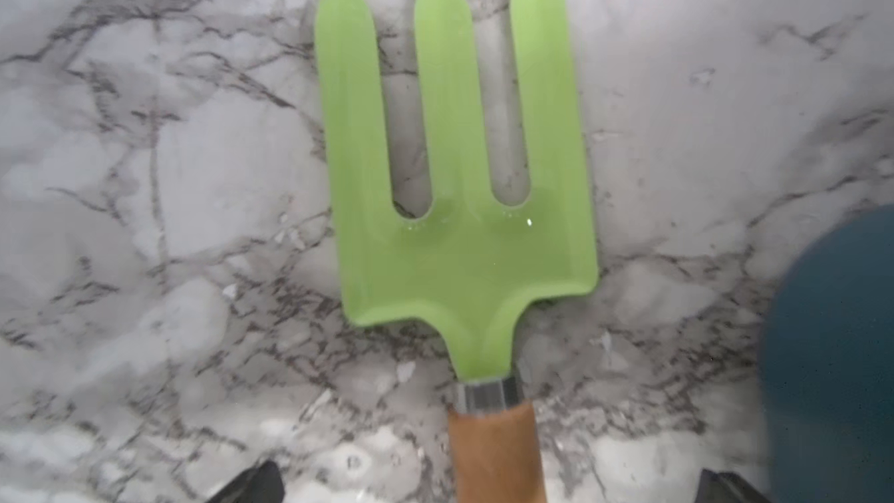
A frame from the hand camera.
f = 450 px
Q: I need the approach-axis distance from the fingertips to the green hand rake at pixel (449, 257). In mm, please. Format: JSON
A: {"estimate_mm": 43}
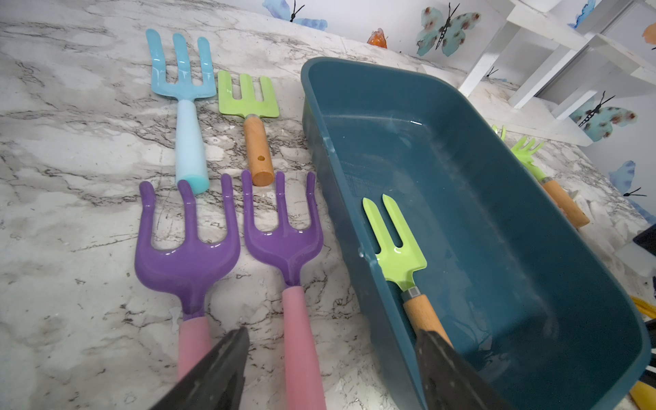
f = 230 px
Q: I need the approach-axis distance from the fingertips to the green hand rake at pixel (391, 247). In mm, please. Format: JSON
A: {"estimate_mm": 127}
